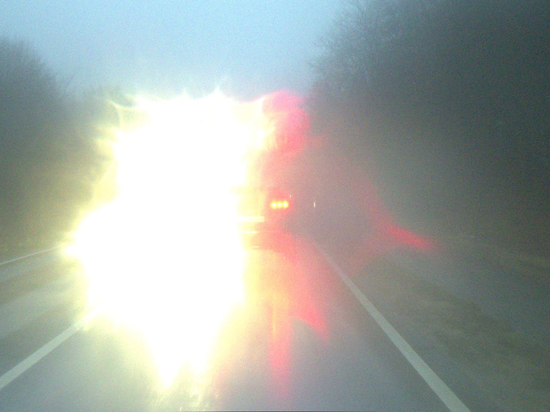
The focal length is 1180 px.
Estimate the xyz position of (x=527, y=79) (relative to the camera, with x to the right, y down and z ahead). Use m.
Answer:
(9.32, -4.66, 43.51)

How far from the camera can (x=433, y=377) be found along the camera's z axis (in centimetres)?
959

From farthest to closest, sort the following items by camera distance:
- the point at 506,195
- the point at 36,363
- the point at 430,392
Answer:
the point at 506,195
the point at 36,363
the point at 430,392

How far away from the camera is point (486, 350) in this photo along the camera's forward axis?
11.2m

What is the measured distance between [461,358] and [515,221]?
112 feet

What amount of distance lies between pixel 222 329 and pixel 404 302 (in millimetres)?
6376

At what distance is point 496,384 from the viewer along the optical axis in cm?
961

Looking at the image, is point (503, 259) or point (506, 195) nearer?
point (503, 259)

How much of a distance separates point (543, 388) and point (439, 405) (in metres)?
1.06

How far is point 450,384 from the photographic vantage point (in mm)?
9046

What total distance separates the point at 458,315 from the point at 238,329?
7898 mm

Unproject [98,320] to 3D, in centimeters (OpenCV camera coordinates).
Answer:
(-201, 130, 1346)

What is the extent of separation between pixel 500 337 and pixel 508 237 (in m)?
33.7

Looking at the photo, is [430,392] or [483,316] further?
[483,316]

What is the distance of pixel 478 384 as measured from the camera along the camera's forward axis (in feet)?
31.4

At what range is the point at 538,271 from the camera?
69.8 feet

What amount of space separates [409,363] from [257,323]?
1120 cm

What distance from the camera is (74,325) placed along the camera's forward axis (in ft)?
40.3

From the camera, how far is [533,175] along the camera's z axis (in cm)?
4220

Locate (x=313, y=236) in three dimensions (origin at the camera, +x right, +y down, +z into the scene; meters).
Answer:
(0.70, 0.56, 21.58)

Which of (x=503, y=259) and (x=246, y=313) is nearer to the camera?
(x=246, y=313)

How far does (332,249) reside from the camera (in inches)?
844

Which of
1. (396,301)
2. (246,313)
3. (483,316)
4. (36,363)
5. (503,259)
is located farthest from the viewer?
(503,259)
